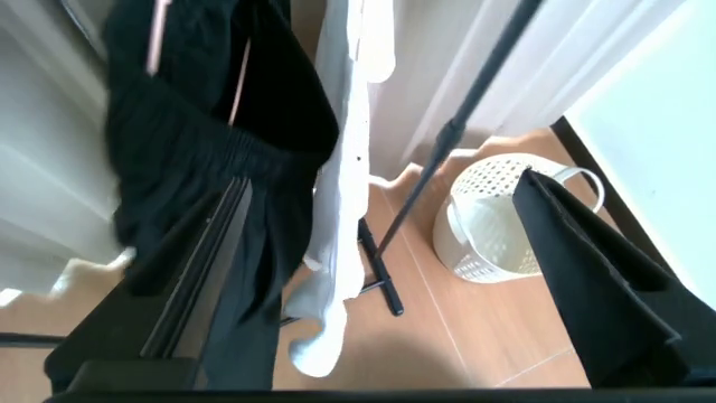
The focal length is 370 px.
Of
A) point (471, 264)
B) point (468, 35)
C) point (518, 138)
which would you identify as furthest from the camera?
point (518, 138)

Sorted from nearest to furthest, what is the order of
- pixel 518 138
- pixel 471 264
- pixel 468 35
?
1. pixel 468 35
2. pixel 471 264
3. pixel 518 138

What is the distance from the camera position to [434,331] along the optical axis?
47.58 inches

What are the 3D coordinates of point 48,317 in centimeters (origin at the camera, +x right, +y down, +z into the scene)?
(-94.1, 35.6, 111.2)

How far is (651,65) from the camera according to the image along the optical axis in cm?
111.4

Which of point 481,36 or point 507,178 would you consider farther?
point 507,178

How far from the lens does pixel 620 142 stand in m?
1.298

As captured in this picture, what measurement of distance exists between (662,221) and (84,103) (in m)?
1.680

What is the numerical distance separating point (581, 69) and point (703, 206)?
576 mm

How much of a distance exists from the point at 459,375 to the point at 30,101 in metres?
1.257

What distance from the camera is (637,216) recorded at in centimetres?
133.1

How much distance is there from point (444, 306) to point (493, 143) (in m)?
0.692

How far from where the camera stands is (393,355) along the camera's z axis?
3.825ft

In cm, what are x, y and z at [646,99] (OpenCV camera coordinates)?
(94.6, -33.4, 116.3)

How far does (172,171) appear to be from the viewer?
215 mm

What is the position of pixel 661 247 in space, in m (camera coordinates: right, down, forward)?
(1.098, 0.163, 1.282)

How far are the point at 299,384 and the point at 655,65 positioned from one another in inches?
57.65

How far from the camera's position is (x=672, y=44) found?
3.413ft

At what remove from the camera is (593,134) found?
4.573 ft

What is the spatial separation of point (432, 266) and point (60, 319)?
120.5 centimetres

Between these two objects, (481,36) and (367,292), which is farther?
(367,292)

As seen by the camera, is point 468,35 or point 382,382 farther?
point 382,382

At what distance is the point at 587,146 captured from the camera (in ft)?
4.693
